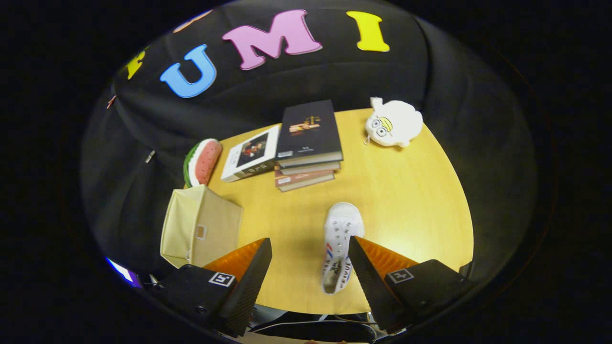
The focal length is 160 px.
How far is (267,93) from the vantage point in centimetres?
63.5

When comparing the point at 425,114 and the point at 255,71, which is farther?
the point at 425,114

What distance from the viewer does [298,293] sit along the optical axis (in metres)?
0.279

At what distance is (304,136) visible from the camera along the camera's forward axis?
15.86 inches

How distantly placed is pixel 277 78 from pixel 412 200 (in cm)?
75.8

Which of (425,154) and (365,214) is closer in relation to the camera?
(365,214)

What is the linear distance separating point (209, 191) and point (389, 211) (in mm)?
456

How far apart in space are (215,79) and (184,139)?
512 mm

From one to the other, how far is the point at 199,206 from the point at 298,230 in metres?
0.257

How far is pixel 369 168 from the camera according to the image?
43.5 cm

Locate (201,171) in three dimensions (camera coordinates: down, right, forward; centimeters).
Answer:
(-3.1, -45.7, 54.3)

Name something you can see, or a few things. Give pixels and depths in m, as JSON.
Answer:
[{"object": "yellow wooden table", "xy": [411, 200], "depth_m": 0.344}]

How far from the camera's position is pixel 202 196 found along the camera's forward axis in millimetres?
314

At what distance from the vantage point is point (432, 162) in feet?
1.259

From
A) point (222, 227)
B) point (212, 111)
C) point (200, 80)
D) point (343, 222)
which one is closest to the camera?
point (343, 222)

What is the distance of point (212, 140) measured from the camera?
637 mm

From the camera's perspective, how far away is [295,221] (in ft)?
1.313

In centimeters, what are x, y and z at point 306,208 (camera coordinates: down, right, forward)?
(9.2, -1.0, 41.5)
